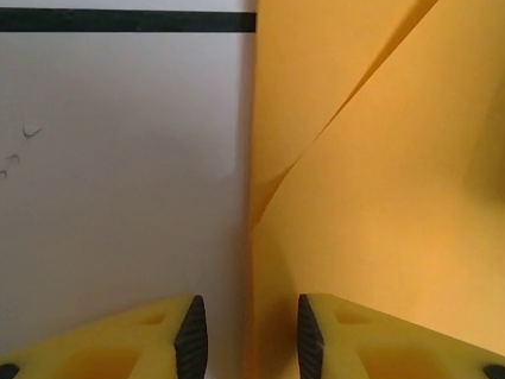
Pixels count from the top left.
paper (x, y)	(412, 213)
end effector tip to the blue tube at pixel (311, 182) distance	not in this picture
